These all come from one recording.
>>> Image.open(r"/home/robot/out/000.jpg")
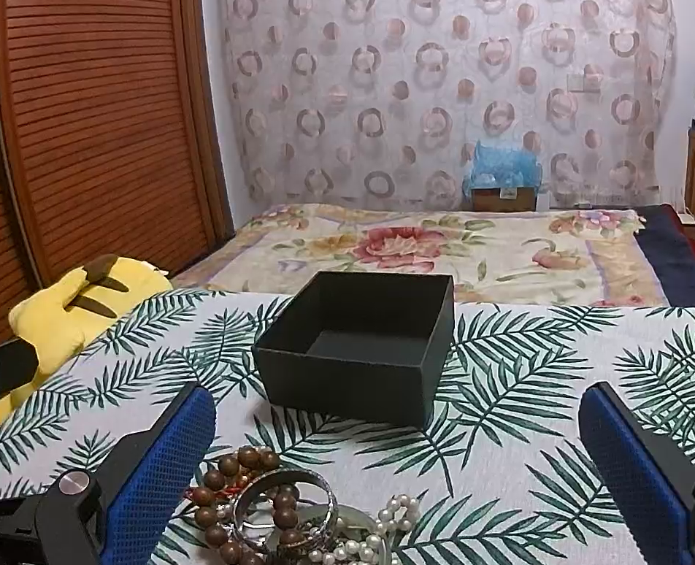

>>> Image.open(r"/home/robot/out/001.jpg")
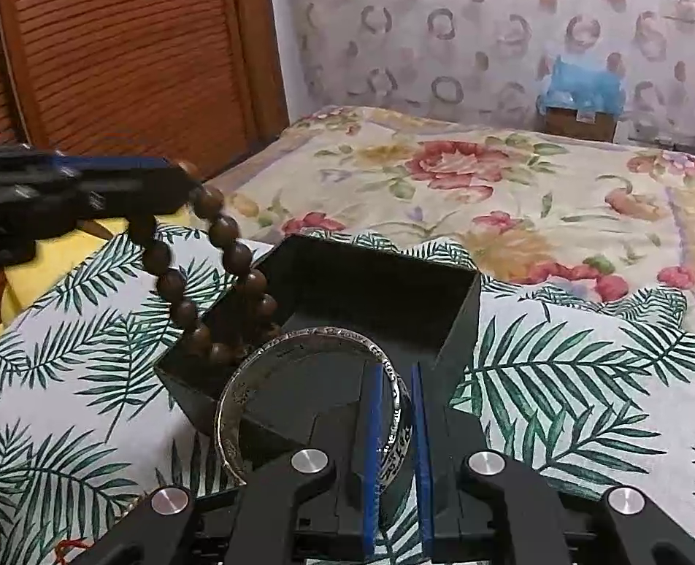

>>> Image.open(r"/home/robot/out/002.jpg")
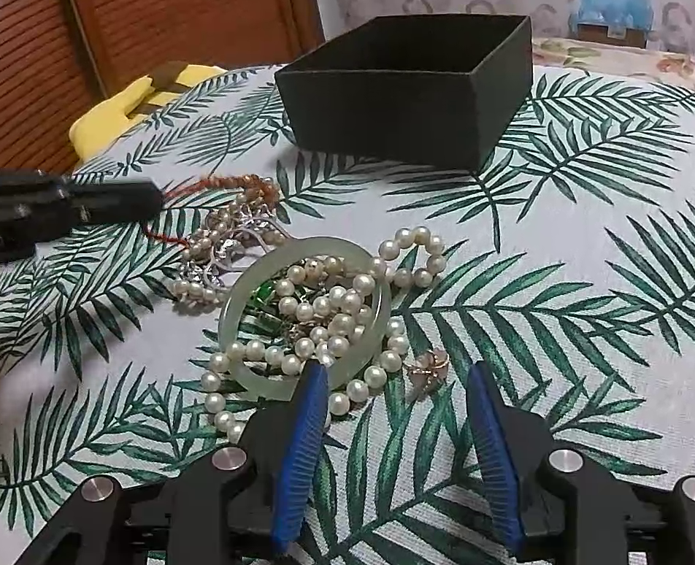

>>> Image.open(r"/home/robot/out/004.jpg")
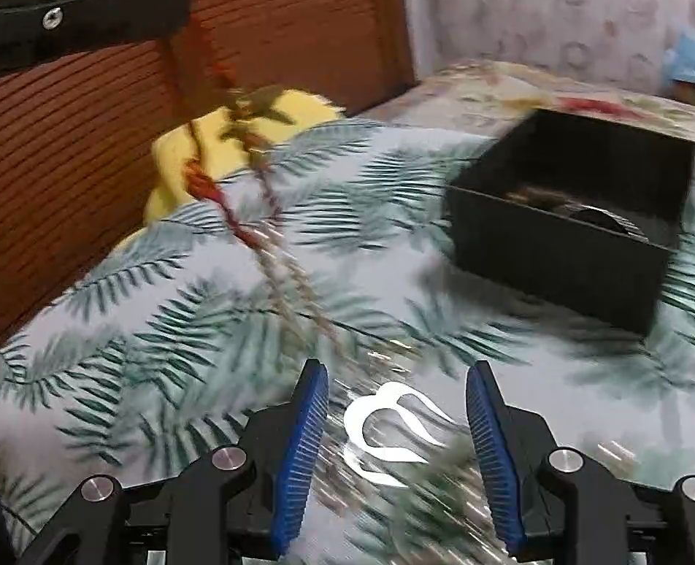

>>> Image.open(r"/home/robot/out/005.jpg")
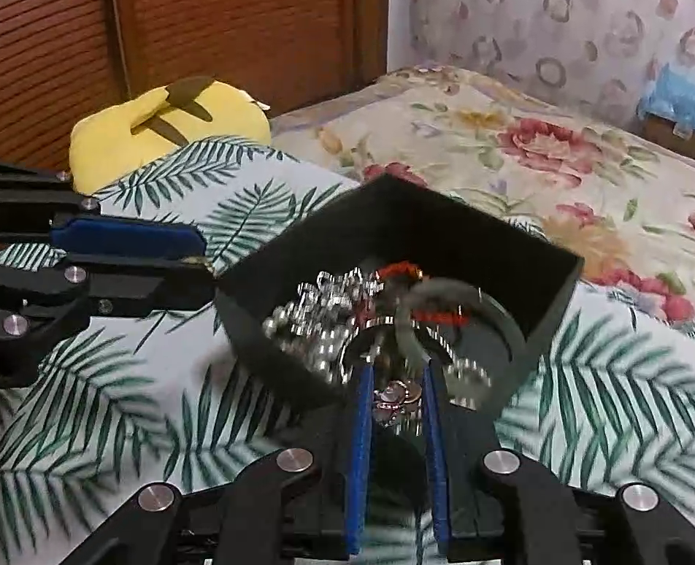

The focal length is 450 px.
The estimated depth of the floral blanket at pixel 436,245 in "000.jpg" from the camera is 129.8 cm.
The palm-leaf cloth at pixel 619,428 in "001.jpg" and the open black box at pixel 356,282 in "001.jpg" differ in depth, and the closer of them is the palm-leaf cloth.
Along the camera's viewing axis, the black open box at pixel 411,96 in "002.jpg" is 21.3 cm out.
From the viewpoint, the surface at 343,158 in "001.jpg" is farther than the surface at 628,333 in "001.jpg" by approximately 94.1 cm.
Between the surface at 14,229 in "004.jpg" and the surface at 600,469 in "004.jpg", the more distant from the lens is the surface at 14,229 in "004.jpg".
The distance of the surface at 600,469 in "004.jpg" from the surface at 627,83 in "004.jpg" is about 215.8 cm.
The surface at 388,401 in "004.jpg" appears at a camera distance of 20.3 cm.
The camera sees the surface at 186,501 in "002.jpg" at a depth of 6.9 cm.
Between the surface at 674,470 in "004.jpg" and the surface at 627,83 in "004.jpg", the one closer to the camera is the surface at 674,470 in "004.jpg".
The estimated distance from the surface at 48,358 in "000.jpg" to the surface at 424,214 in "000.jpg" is 124.3 cm.
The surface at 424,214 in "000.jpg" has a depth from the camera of 152.1 cm.
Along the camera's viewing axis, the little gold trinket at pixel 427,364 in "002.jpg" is 14.7 cm out.
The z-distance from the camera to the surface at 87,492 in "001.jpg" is 21.4 cm.
